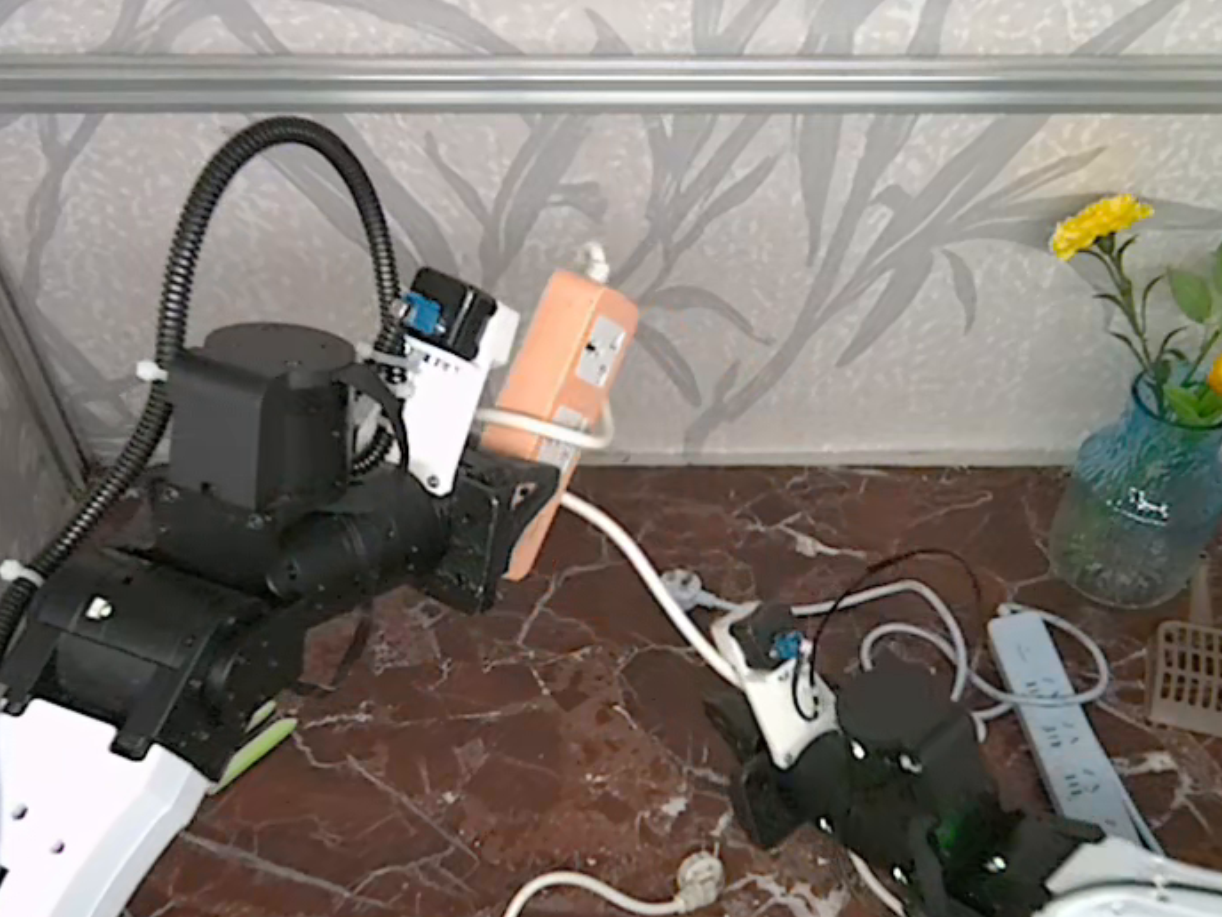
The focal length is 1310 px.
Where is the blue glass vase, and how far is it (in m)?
(1139, 510), 1.048 m
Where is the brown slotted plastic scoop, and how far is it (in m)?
(1205, 676), 1.051 m
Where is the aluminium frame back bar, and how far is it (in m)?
(459, 86), 1.368 m
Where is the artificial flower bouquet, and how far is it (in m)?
(1212, 342), 1.023 m
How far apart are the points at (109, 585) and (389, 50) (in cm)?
63.3
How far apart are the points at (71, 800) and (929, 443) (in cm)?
96.9
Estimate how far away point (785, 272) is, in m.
1.122
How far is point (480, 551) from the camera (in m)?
0.592
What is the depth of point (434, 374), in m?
0.568
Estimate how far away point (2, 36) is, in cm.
95.0
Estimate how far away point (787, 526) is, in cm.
118.5
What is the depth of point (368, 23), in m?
0.950
